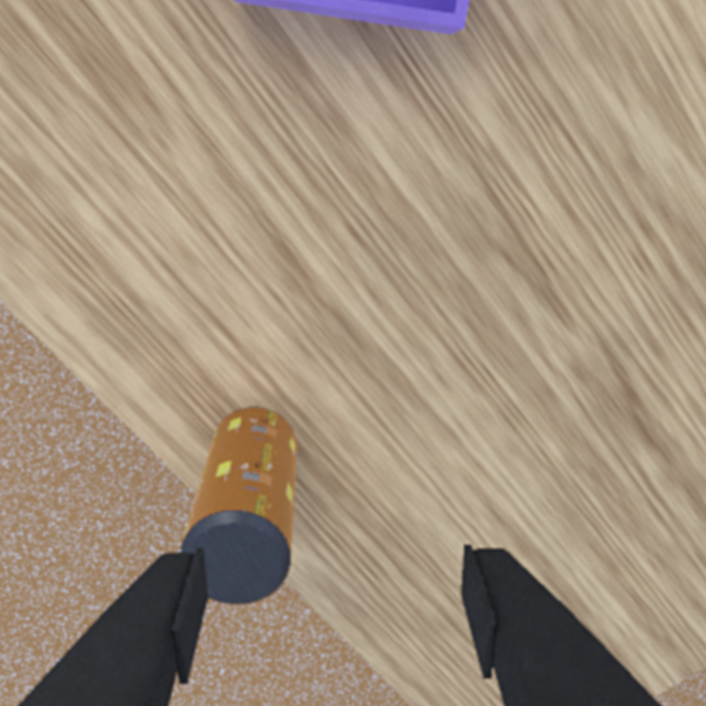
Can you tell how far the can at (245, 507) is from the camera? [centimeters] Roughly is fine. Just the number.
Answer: 35
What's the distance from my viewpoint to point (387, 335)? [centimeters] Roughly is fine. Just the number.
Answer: 46
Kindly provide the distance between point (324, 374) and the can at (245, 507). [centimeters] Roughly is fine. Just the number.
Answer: 13
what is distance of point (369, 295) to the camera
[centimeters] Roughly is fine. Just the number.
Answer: 45
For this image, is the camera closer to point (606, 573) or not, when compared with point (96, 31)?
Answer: no
